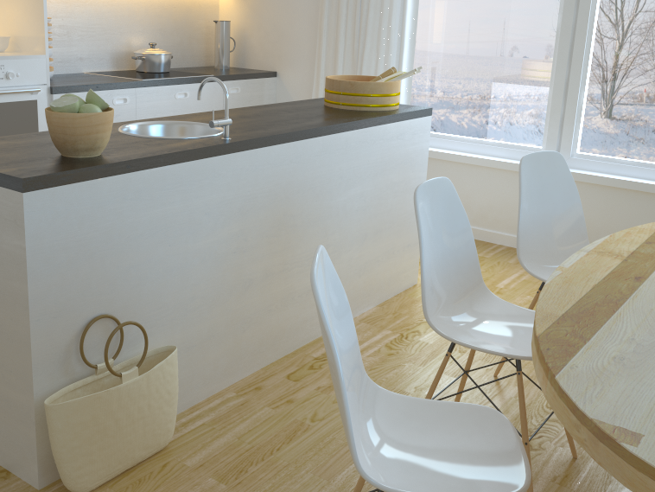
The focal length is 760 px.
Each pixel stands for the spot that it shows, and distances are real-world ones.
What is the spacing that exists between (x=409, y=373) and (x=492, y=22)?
2599mm

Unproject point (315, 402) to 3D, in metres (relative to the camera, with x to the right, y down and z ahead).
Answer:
(-0.04, 0.58, 2.88)

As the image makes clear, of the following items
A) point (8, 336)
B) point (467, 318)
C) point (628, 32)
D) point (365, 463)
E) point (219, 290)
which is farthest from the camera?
point (628, 32)

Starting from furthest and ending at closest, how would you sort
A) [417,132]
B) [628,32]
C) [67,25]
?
[67,25]
[628,32]
[417,132]

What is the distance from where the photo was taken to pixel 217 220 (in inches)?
106

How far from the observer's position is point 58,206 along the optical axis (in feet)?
6.90

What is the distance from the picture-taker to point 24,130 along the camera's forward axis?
400 cm

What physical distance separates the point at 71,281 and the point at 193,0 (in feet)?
12.9

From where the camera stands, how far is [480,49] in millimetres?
4853

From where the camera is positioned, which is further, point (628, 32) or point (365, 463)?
point (628, 32)

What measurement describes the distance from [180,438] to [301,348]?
848mm

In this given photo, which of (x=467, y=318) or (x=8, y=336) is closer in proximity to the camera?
(x=8, y=336)

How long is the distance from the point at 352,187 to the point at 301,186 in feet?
1.33

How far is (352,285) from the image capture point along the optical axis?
11.8 ft

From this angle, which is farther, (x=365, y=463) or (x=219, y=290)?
(x=219, y=290)

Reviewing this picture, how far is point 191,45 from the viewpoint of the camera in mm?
5681

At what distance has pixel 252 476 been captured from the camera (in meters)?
2.41

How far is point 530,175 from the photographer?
120 inches

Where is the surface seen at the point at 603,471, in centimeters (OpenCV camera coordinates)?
(89, 73, 257)

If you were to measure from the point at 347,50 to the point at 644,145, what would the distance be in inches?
77.7

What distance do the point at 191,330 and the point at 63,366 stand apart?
55 centimetres

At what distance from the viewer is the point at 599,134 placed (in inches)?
180

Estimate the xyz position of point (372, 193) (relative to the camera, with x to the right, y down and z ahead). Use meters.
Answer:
(0.21, -0.25, 3.57)
